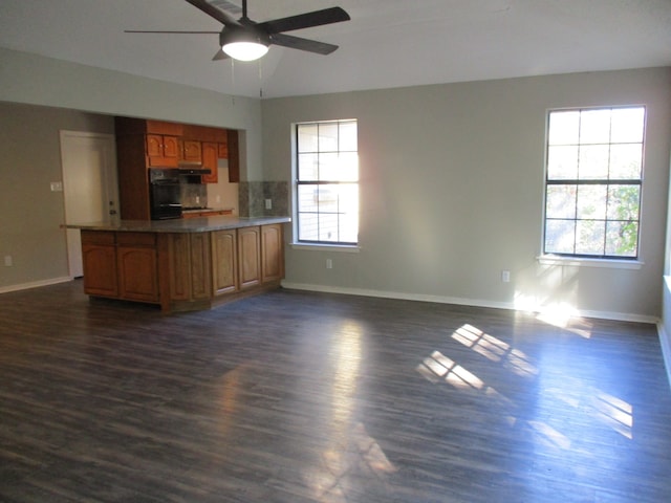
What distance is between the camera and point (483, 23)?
4.74 metres

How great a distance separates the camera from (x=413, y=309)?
5.71m

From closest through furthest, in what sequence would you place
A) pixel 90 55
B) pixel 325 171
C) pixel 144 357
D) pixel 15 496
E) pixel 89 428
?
pixel 15 496, pixel 89 428, pixel 144 357, pixel 90 55, pixel 325 171

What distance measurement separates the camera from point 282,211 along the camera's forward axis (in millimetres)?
6934

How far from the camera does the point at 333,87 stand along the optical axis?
20.5 ft

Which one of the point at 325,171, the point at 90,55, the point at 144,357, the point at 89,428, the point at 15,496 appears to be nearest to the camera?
the point at 15,496

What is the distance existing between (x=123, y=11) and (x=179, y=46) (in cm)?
82

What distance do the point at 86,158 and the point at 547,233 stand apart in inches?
244

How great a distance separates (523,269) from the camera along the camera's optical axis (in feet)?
18.3

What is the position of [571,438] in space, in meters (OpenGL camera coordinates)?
(1.27, -1.01, -2.81)

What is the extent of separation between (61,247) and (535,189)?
20.1 feet

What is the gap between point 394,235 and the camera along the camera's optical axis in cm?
621

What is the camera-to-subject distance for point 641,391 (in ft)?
11.3

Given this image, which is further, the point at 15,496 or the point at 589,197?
the point at 589,197

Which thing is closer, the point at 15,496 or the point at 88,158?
the point at 15,496

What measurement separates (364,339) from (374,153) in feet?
8.21

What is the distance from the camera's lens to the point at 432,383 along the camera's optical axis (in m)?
3.59

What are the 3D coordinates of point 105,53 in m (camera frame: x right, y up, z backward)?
(-2.19, 1.88, -4.98)

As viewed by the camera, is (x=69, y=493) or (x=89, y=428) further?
(x=89, y=428)

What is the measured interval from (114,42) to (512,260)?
451 cm

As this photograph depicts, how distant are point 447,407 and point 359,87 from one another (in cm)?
414

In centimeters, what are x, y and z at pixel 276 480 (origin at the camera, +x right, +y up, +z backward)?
(-28, -107, -243)

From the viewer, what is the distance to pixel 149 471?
2.52 meters
